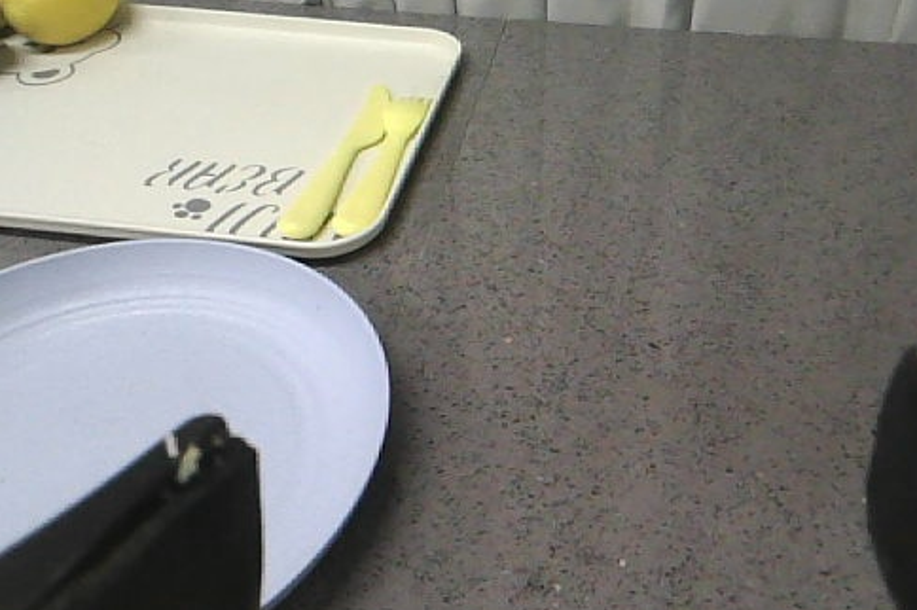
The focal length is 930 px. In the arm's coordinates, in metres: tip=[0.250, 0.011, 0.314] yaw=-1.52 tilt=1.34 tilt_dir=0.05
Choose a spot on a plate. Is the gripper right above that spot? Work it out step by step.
Plate: pixel (78, 353)
Where the gripper would land: below the image
Gap right in the image ~ -0.210 m
Gap up in the image ~ 0.235 m
Image right, in the arm's axes = (cos(yaw), sin(yaw)) = (cos(-1.52), sin(-1.52)) = (0.051, -0.999)
Image up, in the arm's axes = (-sin(yaw), cos(yaw)) = (0.999, 0.051)
Move = gap right * image right + gap up * image up = -0.210 * (0.051, -0.999) + 0.235 * (0.999, 0.051) = (0.224, 0.222) m
New position = tip + move = (0.250, 0.011) + (0.224, 0.222) = (0.474, 0.233) m
Length of the move = sqrt(0.224**2 + 0.222**2) = 0.315 m
Lined up (within 0.02 m)? 0.315 >= 0.02, so no
